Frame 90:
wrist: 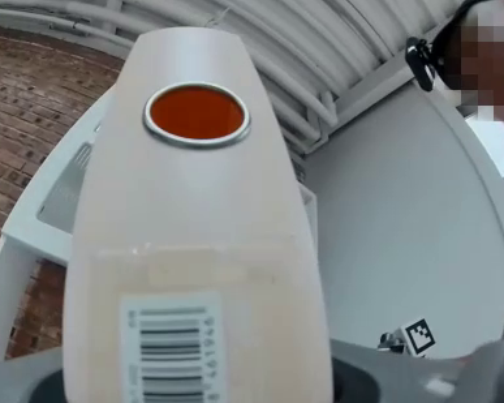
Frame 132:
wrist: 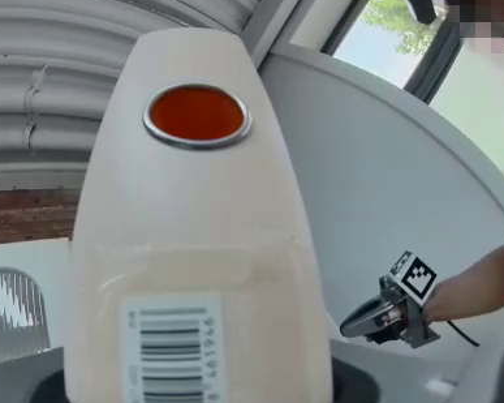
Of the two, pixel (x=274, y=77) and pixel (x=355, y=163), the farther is pixel (x=274, y=77).
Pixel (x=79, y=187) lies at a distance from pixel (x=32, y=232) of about 15.5 in.
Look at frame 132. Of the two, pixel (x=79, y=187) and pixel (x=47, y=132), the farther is pixel (x=79, y=187).
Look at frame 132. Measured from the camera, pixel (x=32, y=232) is 18.6 in away.
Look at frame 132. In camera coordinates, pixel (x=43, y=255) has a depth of 9.4 in.
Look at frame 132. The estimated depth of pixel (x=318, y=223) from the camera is 41.5 in.
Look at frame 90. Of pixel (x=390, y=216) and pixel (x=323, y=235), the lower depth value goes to pixel (x=390, y=216).
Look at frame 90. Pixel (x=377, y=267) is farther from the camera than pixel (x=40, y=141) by 14.4 in.
